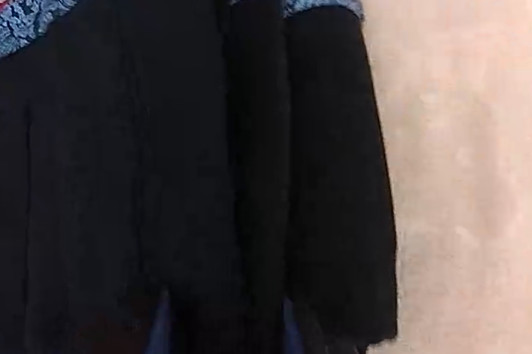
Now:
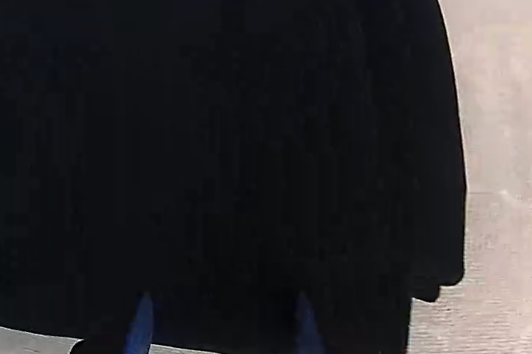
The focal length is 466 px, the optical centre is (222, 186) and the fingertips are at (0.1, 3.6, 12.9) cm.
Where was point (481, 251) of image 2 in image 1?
[429, 303]
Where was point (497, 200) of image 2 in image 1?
[452, 241]
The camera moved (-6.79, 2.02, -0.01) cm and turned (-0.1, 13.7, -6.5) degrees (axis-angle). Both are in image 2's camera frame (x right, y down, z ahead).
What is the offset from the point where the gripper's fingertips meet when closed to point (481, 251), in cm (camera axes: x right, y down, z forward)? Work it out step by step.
In image 1: (429, 303)
Lens distortion: too large to triangulate
Estimated depth ≈ 16.1 cm
Right of the camera ≈ 10.1 cm
Down from the camera ≈ 2.6 cm
From the fingertips = (right, down, depth) - fingertips = (10.1, 2.6, 16.1) - (0.1, 3.6, 12.9) = (10.0, -1.0, 3.2) cm
Would closing now pinch that exact spot? no
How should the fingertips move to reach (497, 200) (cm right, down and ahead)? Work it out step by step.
In image 1: (452, 241)
Lens distortion: too large to triangulate
Estimated depth ≈ 16.2 cm
Right of the camera ≈ 10.9 cm
Down from the camera ≈ 0.6 cm
From the fingertips = (right, down, depth) - fingertips = (10.9, 0.6, 16.2) - (0.1, 3.6, 12.9) = (10.8, -3.0, 3.3) cm
Would closing now pinch that exact spot? no
